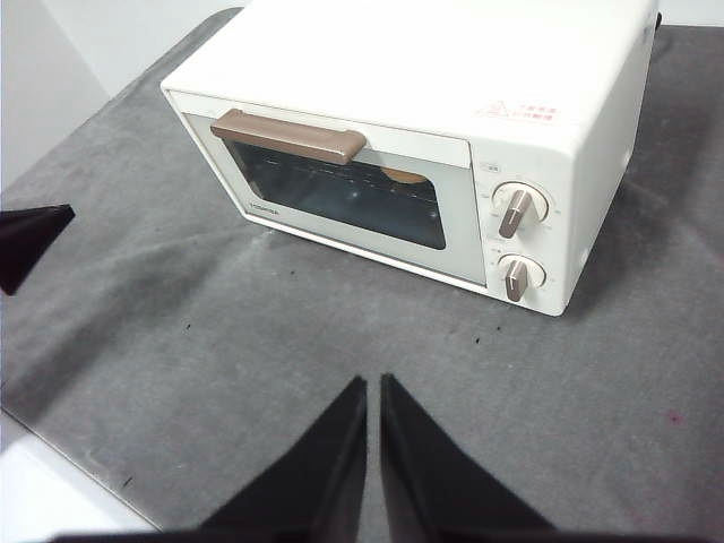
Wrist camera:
Please tell me the depth of the spot at pixel (516, 80) as seen from the camera. Reply in plain English.
=> The distance from the camera to the spot at pixel (516, 80) is 34 centimetres.
Does the spot at pixel (80, 249) appear closer to the camera than the oven at (453, 125) in this picture? (Y/N)
=> N
How far is the spot at pixel (480, 342) from where the picture was taken? Reply in plain English.
=> In this image, the depth of the spot at pixel (480, 342) is roughly 45 centimetres.
